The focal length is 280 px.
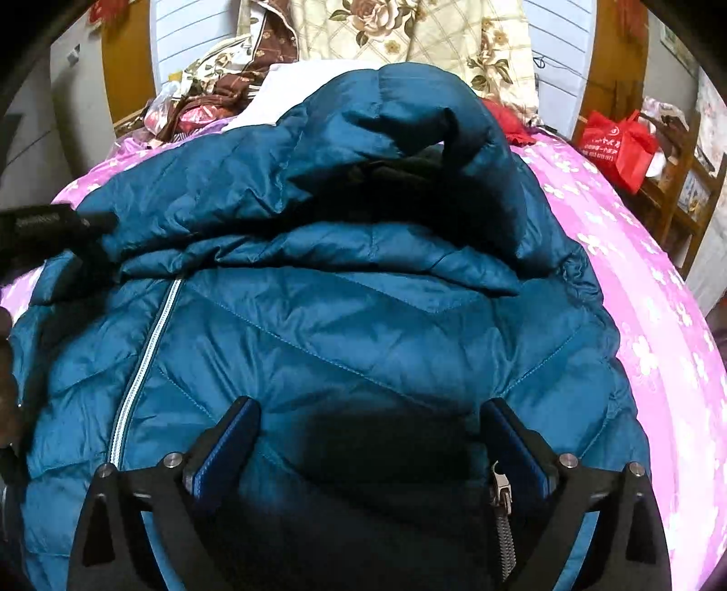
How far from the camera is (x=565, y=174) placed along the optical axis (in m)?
0.400

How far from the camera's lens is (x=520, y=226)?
5.03 inches

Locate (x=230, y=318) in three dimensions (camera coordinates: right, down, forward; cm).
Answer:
(-6.7, -0.3, 12.8)

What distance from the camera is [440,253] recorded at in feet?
0.456

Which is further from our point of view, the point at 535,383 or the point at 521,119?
the point at 521,119

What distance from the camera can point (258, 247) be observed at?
140 millimetres

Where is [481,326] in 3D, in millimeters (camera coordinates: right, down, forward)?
(58, 1, 132)

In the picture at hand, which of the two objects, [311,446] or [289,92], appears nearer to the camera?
[311,446]

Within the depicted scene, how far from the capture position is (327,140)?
3.96 inches

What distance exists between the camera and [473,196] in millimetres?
119

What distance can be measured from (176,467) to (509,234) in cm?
17.4

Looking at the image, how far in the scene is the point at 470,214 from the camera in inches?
5.17

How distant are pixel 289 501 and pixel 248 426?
0.104 ft

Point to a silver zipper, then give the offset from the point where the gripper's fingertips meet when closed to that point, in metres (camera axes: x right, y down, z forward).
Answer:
(145,359), offset (-0.116, -0.018, -0.016)

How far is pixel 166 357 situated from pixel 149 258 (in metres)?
0.072

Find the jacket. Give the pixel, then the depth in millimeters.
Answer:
(363,328), 127 millimeters

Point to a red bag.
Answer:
(622, 141)

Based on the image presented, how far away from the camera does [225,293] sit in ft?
0.455

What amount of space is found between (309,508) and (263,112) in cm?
70.6

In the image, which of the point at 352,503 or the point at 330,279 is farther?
the point at 330,279
